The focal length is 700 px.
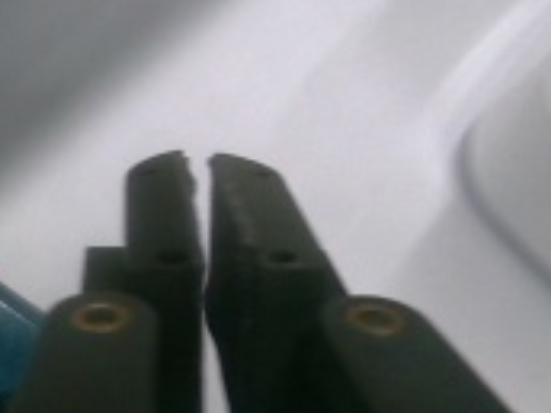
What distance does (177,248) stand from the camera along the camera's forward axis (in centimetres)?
9.1

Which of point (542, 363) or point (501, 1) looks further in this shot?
point (501, 1)

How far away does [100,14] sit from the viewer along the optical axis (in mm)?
197

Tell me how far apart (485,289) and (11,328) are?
0.479 ft

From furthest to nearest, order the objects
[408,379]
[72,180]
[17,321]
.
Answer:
[72,180] > [17,321] > [408,379]

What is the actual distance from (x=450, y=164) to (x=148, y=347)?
0.522 ft

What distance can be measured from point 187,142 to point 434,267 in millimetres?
77

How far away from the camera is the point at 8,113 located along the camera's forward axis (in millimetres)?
182

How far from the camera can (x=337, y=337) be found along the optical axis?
0.251 ft

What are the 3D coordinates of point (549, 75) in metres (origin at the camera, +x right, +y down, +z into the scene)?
(0.059, -0.029, 0.167)

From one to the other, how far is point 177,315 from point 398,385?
0.096 ft

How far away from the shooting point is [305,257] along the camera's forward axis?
88mm

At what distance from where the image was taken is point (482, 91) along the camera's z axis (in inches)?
8.91

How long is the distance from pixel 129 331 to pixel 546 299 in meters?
0.165

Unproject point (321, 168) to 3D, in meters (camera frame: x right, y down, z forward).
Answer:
(0.012, -0.011, 0.204)

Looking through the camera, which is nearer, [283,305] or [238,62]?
[283,305]

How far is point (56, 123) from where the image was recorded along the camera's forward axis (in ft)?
0.607

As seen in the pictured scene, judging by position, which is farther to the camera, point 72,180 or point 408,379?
point 72,180

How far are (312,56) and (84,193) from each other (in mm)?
80

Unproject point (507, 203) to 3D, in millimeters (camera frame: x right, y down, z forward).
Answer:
(60, -1, 198)

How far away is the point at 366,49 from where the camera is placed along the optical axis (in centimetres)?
21.9

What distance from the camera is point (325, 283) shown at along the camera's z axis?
3.42 inches

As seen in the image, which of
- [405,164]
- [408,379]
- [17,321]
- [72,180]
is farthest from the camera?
[405,164]
